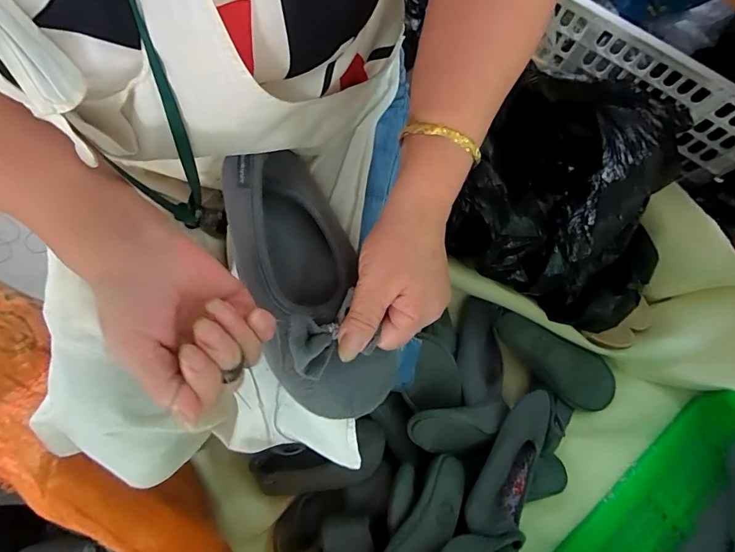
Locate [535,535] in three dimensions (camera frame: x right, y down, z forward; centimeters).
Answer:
(29.9, 46.4, 76.7)

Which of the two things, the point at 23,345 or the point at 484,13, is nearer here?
the point at 484,13

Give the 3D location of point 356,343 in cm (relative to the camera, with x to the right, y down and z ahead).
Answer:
(-0.7, 4.7, 29.8)

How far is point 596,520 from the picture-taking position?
2.588 feet

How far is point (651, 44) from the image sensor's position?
2.254 feet

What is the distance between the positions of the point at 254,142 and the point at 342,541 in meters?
0.59

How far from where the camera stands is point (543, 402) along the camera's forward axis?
2.360 ft

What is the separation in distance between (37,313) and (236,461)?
40.3cm

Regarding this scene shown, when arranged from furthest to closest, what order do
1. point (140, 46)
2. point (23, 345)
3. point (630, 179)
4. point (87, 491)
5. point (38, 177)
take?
point (630, 179) → point (23, 345) → point (87, 491) → point (38, 177) → point (140, 46)

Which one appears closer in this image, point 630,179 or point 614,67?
point 630,179

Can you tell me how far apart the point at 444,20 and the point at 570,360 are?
64.1 centimetres

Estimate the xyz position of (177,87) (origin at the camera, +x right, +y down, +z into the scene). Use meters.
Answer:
(-0.103, -0.102, 0.229)

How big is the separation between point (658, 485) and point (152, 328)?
36.15 inches

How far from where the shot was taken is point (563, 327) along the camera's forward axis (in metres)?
0.73

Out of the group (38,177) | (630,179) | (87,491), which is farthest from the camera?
(630,179)

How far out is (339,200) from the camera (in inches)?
14.96

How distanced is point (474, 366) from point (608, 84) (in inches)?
20.20

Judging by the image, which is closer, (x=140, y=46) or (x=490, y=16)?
(x=140, y=46)

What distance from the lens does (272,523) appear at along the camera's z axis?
0.74 m

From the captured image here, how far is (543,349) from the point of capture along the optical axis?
75.1cm

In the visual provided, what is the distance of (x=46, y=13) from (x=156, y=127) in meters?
0.09

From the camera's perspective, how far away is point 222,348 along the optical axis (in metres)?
0.25

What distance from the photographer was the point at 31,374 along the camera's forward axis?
1.637 ft
